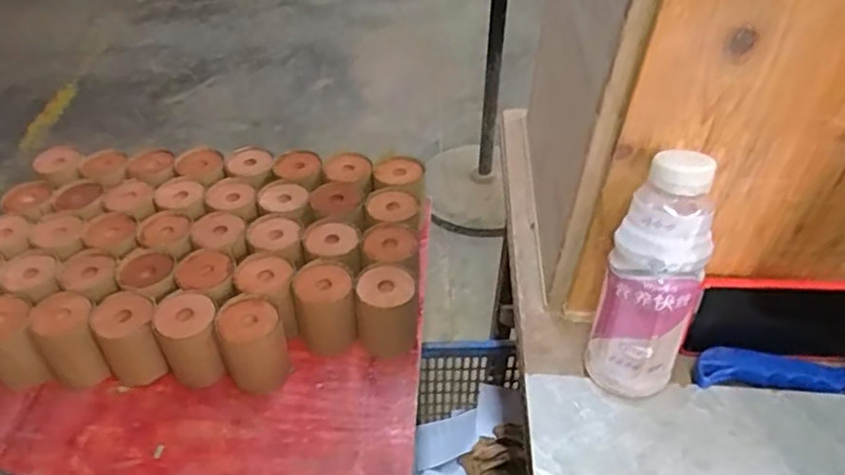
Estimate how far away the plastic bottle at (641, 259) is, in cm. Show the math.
Endpoints: (686, 149), (625, 398)
Physical span ~ 19.6 cm
Span in the image = sqrt((686 - 625)**2 + (398 - 149)**2) = 256 px
Focal length ~ 610 px
Distance from the camera = focal length * physical span / span in the image = 610 * 19.6 / 256 = 46.7 cm
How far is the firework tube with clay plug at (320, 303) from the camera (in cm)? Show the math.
Endpoints: (320, 261), (327, 356)
Physical span ~ 13.6 cm
Span in the image = sqrt((327 - 320)**2 + (356 - 261)**2) = 95 px
Distance from the camera = focal length * physical span / span in the image = 610 * 13.6 / 95 = 87.3 cm
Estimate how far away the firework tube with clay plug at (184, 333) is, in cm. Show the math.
Endpoints: (181, 290), (196, 388)
Physical span ~ 13.5 cm
Span in the image = sqrt((196 - 181)**2 + (388 - 290)**2) = 99 px
Distance from the camera = focal length * physical span / span in the image = 610 * 13.5 / 99 = 83.2 cm
